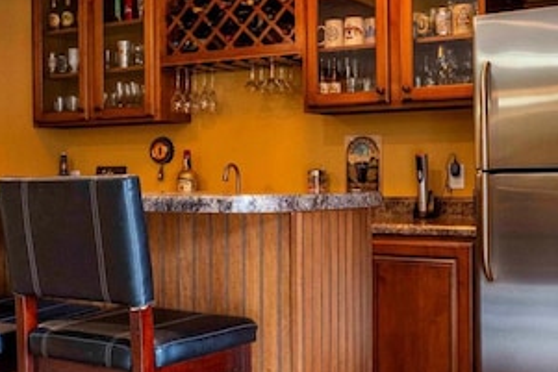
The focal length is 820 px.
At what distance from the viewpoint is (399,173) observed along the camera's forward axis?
13.4 feet

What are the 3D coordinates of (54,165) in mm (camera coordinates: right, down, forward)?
(-1378, -126, 4933)

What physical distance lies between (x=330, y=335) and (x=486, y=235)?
3.80 ft

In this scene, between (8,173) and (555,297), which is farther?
(8,173)

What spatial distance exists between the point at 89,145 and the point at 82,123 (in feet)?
1.17

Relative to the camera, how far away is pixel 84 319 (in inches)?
76.6

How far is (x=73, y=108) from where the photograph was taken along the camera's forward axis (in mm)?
4581

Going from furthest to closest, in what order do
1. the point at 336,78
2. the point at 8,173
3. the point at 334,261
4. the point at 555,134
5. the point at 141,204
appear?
the point at 8,173 > the point at 336,78 > the point at 555,134 > the point at 334,261 > the point at 141,204

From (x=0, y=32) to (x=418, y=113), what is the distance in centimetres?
250

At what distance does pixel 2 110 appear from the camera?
4777 millimetres

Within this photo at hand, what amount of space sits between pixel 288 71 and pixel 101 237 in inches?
106

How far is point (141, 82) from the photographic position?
172 inches

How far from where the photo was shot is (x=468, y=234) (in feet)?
11.0

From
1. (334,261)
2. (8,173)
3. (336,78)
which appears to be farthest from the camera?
(8,173)

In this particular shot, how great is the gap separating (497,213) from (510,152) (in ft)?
0.75

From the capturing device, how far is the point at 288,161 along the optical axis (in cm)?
432

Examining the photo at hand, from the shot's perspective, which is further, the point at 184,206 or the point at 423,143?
the point at 423,143

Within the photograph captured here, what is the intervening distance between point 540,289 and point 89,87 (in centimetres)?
259

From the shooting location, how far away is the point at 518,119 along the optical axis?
10.1 ft

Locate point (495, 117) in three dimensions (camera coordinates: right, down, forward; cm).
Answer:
(78, -25, 312)

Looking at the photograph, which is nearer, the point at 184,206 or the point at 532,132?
the point at 184,206

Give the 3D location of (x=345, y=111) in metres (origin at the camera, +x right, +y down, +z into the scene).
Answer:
(0.31, -0.36, 4.02)

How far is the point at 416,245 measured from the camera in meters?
3.43
